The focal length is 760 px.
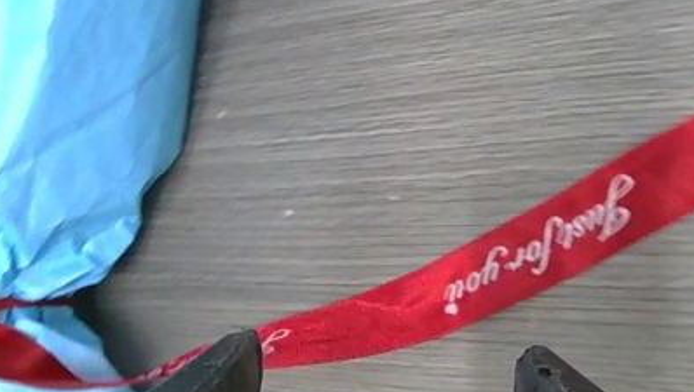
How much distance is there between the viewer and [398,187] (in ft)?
0.871

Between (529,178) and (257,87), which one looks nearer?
(529,178)

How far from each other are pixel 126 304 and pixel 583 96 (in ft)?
0.678

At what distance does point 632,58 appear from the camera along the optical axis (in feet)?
0.753

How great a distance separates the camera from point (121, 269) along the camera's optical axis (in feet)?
1.088

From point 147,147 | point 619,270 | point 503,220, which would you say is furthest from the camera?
point 147,147

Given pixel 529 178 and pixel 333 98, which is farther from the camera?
pixel 333 98

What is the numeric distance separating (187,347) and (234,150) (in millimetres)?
82

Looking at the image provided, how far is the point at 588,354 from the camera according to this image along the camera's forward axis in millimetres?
222

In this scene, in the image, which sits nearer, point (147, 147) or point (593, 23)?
point (593, 23)

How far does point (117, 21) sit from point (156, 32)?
16 millimetres

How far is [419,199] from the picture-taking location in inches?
10.27

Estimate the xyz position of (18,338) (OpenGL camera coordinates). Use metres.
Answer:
(-0.124, -0.055, -0.289)

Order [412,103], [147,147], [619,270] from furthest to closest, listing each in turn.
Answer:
[147,147] → [412,103] → [619,270]

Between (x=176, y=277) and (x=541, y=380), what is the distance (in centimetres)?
22.2

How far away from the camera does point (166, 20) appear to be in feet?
0.951

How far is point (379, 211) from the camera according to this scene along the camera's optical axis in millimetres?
269

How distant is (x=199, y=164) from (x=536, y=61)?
0.471 ft

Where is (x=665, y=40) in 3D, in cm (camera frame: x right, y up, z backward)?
(9.6, 4.6, -22.5)

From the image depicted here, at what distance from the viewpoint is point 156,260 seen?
32.2 centimetres

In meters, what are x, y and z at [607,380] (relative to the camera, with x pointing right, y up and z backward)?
(0.079, -0.056, -0.218)

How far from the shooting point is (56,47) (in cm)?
26.4

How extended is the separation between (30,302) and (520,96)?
0.672 feet
